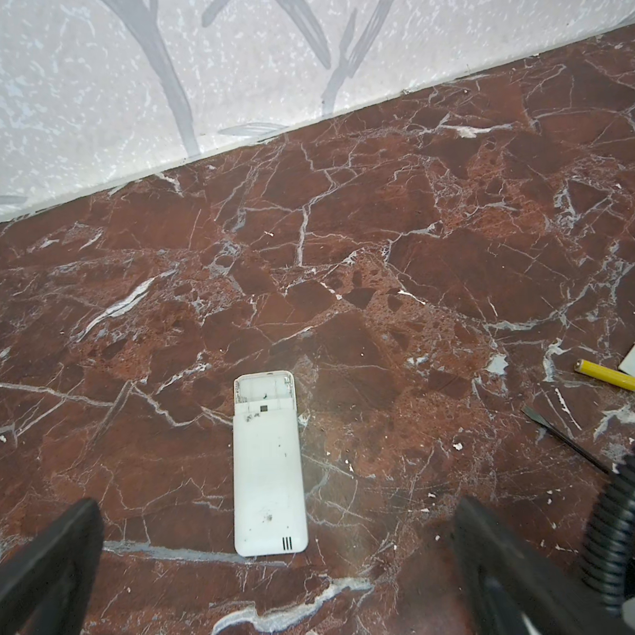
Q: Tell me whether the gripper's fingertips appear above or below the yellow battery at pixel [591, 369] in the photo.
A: Below.
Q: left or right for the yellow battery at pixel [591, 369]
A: Right for the yellow battery at pixel [591, 369].
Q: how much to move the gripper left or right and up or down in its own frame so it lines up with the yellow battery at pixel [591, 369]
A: Right: 25.7 cm, then down: 7.7 cm.
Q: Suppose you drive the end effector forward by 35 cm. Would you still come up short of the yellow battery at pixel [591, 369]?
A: No.
